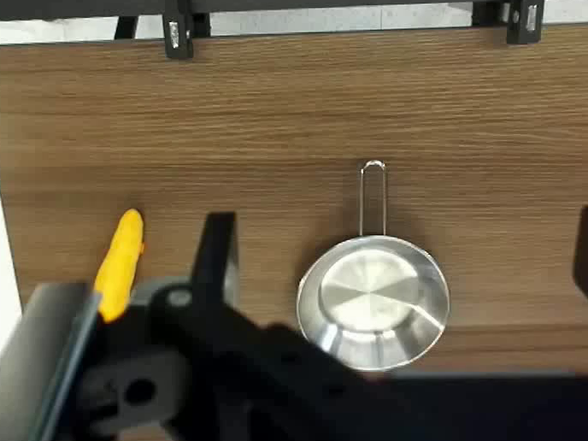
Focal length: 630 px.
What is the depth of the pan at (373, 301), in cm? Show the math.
True size ≈ 11.7 cm
Edge pixels: (332, 247), (451, 307)
Size in the image = sqrt((451 - 332)^2 + (307 - 247)^2) = 133 px
Distance = focal length * true size / size in the image = 630 * 11.7 / 133 = 55.4 cm
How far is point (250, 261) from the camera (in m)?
0.58
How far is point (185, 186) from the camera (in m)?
0.55
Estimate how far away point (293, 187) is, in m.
0.56
